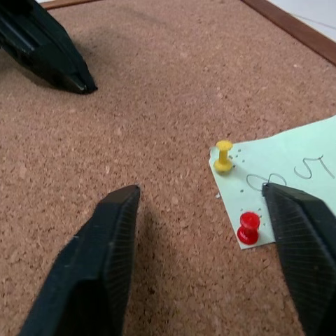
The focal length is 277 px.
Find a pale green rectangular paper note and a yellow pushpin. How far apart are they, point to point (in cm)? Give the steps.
Pale green rectangular paper note: pixel (318, 175), depth: about 11.6 cm
Yellow pushpin: pixel (223, 155), depth: about 11.3 cm
Gap in the image plane: about 4.2 cm
Depth gap = 11.6 - 11.3 = 0.3 cm
Distance = sqrt(gap in the image plane^2 + depth gap^2) = sqrt(4.2^2 + 0.3^2) = 4.2 cm
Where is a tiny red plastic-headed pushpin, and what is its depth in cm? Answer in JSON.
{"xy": [249, 227], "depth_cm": 9.2}
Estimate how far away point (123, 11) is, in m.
0.247
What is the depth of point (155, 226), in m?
0.106
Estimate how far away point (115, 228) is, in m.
0.079
